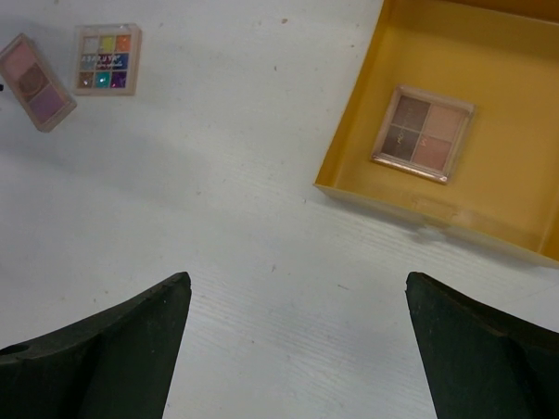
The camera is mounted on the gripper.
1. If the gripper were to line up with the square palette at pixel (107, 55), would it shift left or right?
Left
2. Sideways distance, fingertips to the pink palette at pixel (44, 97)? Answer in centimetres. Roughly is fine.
Left by 27 cm
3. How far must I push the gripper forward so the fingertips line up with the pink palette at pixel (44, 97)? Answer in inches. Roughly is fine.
11 in
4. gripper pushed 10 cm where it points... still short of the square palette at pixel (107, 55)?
Yes
